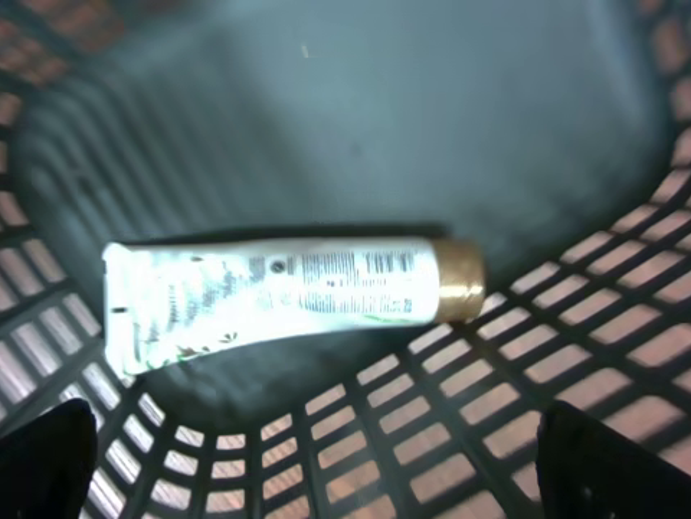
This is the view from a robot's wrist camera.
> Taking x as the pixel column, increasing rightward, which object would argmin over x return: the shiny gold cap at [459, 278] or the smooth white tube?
the smooth white tube
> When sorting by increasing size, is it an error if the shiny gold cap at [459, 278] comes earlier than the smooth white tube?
no
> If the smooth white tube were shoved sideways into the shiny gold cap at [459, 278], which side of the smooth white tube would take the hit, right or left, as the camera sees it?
right
